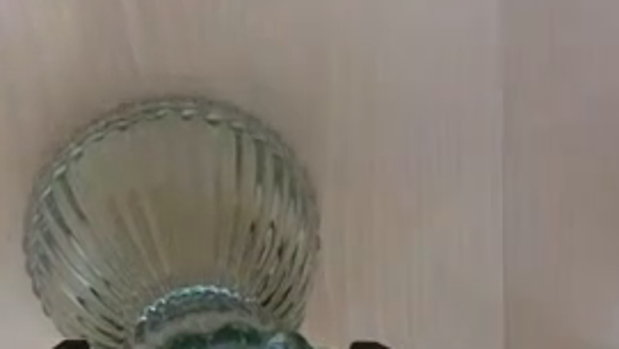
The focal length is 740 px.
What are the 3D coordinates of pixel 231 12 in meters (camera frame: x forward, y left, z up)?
(0.168, 0.018, 0.036)

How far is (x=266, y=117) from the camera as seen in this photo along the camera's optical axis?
0.176m

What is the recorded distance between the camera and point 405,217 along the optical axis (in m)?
0.192

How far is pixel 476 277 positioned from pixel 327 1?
81 millimetres

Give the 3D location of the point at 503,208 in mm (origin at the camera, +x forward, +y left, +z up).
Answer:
(199, -47, -9)

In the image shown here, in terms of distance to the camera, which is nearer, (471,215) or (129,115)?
(129,115)

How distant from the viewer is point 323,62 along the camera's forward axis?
0.177 metres

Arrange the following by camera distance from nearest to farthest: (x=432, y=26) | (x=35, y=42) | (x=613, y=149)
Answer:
(x=35, y=42), (x=432, y=26), (x=613, y=149)

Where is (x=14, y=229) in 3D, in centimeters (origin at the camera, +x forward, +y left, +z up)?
(16.5, 6.9, -1.2)

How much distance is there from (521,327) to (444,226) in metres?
0.038

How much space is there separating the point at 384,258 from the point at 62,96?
8.9 cm

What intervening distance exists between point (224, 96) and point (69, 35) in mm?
38

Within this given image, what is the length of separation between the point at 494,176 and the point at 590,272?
0.040 m

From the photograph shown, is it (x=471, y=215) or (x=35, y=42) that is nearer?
(x=35, y=42)

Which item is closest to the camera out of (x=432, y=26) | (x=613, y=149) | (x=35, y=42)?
(x=35, y=42)

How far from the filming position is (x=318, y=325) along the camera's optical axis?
19.3 cm

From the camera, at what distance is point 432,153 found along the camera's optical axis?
0.190 meters

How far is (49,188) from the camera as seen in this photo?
156 mm

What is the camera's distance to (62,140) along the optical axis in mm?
163

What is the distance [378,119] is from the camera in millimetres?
184

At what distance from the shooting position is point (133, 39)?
16.3 centimetres

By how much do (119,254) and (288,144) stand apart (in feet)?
0.194
